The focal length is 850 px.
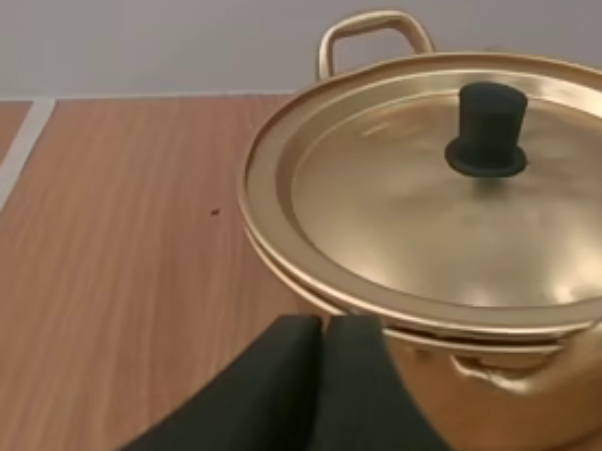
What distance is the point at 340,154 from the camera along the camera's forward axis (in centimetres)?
31.0

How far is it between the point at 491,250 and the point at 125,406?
0.143 metres

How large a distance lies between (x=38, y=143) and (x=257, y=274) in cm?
16.8

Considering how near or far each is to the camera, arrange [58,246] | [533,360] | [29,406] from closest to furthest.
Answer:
[533,360]
[29,406]
[58,246]

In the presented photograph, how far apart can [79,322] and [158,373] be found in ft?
0.151

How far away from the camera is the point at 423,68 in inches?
13.73

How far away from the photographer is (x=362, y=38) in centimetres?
47.6

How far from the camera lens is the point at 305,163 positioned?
1.017 ft

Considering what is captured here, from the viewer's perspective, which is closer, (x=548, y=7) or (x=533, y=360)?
(x=533, y=360)

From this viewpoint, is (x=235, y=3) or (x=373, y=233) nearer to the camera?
(x=373, y=233)

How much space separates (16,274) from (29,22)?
0.167 metres

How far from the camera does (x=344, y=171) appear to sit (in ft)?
0.979

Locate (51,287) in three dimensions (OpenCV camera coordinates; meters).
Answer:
(-0.101, 0.025, 0.369)

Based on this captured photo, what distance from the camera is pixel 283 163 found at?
304mm

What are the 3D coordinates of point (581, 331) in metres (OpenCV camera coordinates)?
(0.073, 0.028, 0.217)

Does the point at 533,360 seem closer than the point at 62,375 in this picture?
Yes

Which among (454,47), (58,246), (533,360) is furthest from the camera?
(454,47)

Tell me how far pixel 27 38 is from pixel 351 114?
0.234m

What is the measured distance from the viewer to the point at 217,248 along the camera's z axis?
1.261 feet

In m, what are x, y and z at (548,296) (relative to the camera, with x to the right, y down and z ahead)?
(0.070, 0.020, 0.237)

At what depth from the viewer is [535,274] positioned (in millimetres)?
243

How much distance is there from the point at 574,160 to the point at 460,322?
0.093 meters

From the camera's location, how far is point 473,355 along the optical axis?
0.754 ft
